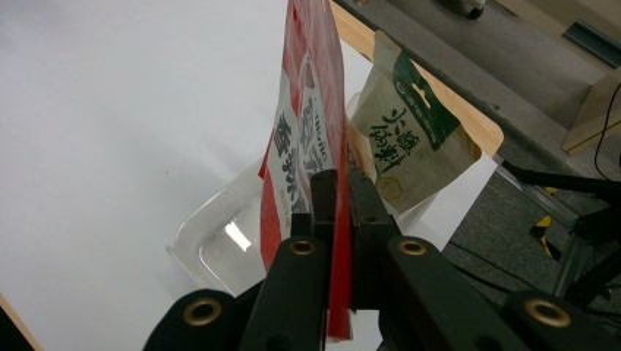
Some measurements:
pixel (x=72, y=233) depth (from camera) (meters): 0.295
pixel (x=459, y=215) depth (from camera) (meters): 0.389
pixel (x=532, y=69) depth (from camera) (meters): 1.570
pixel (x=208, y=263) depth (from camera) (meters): 0.306
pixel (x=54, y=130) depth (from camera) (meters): 0.337
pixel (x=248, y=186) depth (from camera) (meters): 0.350
